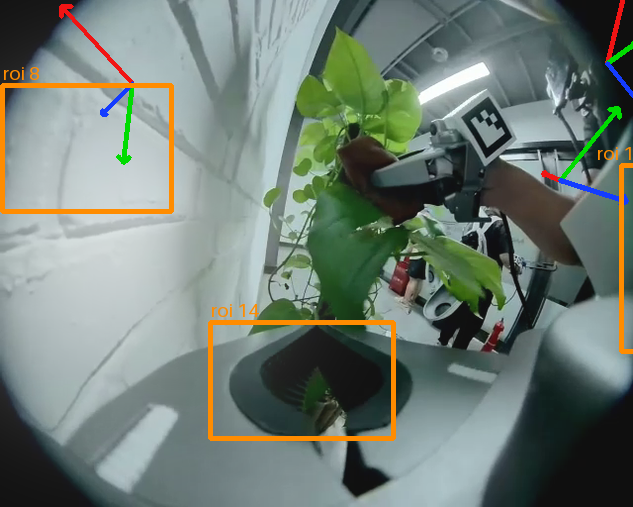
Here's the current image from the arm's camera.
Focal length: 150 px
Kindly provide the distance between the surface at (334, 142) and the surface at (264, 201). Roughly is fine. Roughly 0.38m.
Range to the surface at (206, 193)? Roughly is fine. Roughly 0.15m.
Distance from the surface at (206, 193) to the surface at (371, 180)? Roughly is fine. Roughly 0.21m.
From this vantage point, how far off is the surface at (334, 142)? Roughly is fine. Roughly 0.54m.
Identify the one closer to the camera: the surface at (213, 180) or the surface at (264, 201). The surface at (213, 180).
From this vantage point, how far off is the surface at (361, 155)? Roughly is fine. Roughly 0.17m.
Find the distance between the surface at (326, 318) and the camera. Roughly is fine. Roughly 0.52m.
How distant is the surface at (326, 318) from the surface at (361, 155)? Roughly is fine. Roughly 0.52m.
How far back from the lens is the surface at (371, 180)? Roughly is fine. Roughly 0.19m.
